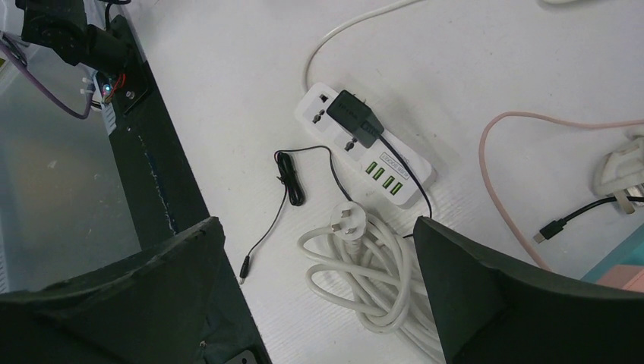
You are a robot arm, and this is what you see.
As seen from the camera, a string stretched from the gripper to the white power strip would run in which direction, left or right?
Right.
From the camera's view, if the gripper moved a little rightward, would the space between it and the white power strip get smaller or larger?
Smaller.
